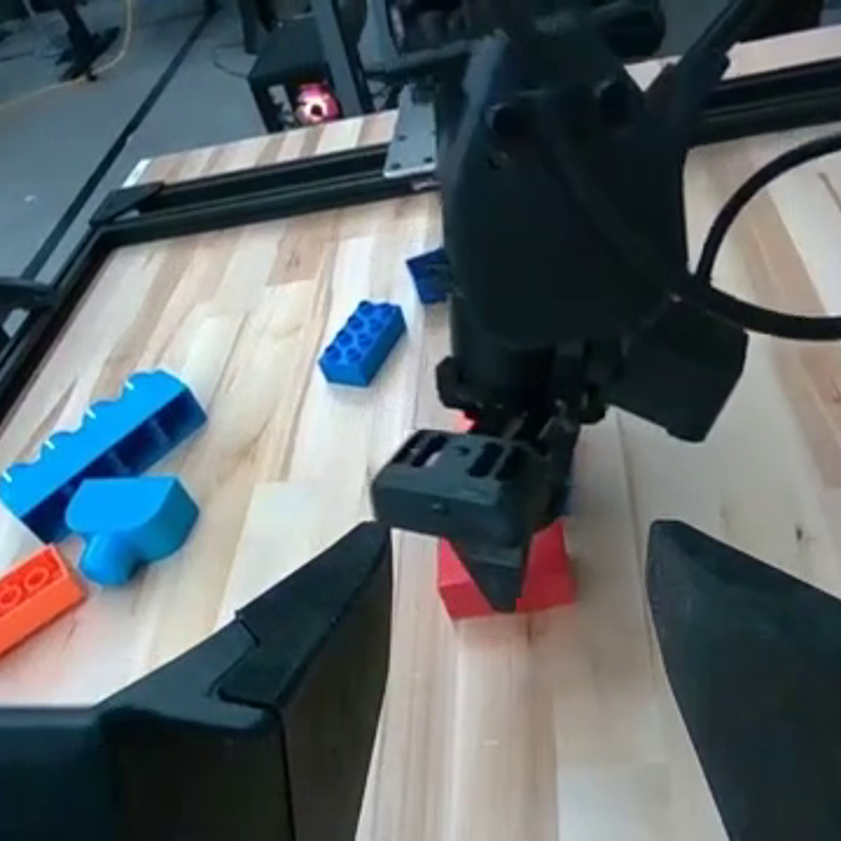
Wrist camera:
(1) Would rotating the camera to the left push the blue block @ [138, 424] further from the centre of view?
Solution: No
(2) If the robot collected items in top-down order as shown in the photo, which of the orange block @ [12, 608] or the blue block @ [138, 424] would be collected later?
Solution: The orange block
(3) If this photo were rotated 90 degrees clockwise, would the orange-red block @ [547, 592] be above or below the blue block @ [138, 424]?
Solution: Below
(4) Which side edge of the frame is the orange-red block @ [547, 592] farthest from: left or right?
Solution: Left
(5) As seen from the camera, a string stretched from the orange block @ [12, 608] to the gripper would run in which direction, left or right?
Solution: Right
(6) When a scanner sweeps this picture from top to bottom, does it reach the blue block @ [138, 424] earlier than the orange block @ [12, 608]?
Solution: Yes
